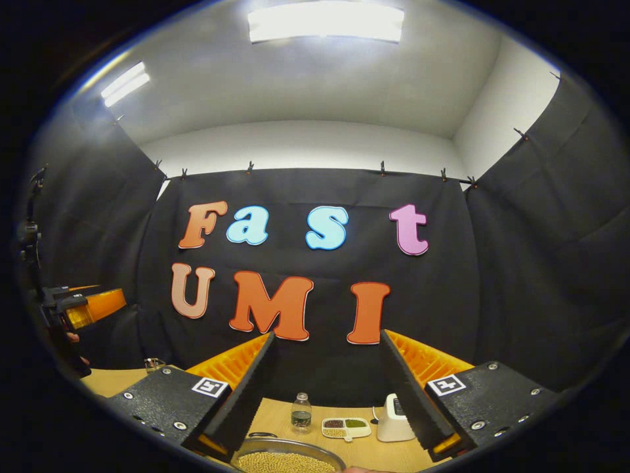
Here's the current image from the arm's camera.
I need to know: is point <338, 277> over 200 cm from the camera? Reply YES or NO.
NO.
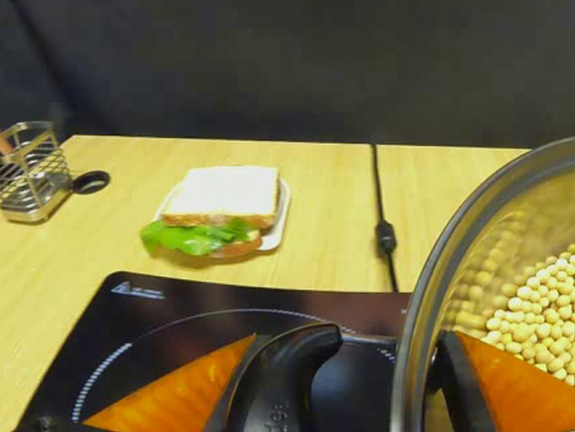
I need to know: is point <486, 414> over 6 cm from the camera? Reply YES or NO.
YES.
